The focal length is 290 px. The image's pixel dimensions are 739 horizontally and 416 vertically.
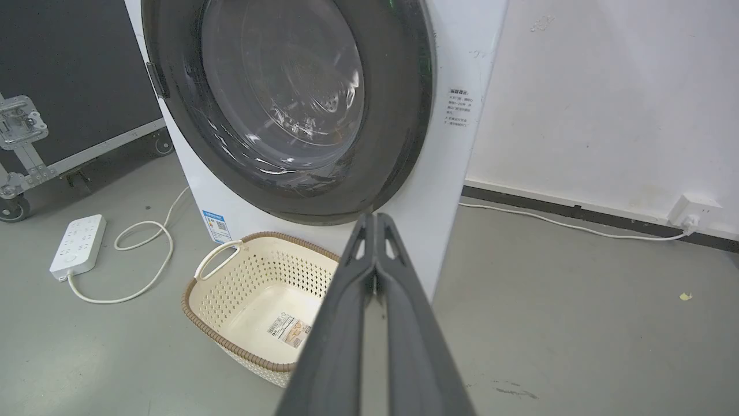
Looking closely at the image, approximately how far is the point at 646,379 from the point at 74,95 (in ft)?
5.679

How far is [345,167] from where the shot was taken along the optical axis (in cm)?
45.5

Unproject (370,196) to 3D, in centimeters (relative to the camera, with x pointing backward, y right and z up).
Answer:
(-44.8, 0.3, 1.6)

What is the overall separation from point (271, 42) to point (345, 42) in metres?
0.138

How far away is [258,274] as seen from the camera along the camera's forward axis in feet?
2.218

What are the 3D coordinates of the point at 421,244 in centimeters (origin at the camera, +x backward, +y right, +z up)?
(-52.2, 9.8, -7.0)

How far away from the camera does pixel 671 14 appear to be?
1.978 ft

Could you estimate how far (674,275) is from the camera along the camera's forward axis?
2.455ft

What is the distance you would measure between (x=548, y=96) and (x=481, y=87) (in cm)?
59.6

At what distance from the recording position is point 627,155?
79.7 centimetres

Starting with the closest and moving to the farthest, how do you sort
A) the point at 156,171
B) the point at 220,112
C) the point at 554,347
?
the point at 220,112 → the point at 554,347 → the point at 156,171

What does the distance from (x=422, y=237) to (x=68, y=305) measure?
0.862 metres

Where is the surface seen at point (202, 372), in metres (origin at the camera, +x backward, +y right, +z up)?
(-0.542, -0.324, -0.328)

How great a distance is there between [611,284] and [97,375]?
120.9cm

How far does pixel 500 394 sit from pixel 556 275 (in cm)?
38.6

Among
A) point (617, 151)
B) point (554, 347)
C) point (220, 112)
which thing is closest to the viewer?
point (220, 112)

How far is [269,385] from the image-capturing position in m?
0.527

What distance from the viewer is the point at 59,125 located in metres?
0.858

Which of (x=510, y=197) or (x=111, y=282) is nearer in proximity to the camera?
(x=111, y=282)

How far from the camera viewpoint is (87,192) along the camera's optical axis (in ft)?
3.365

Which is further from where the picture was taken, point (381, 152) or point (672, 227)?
point (672, 227)

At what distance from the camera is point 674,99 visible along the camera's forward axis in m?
0.689

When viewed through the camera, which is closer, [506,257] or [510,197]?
[506,257]
